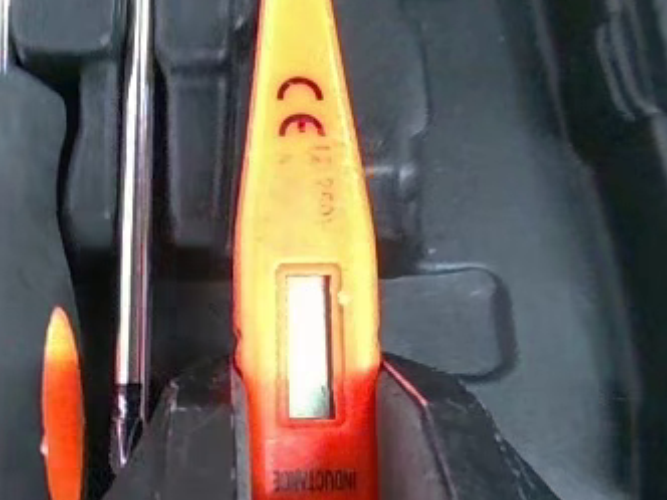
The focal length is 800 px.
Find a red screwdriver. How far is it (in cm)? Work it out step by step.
Pixel: (306, 320)
Opposite edges: (236, 305), (378, 300)
Size in pixels = sqrt((378 - 236)^2 + (305 - 300)^2) = 142 px
Physical size: about 1.6 cm
Depth = focal length * physical size / size in pixels = 800 * 1.6 / 142 = 9.0 cm
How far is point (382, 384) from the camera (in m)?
0.088
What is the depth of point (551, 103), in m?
0.139
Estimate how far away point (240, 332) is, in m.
0.092
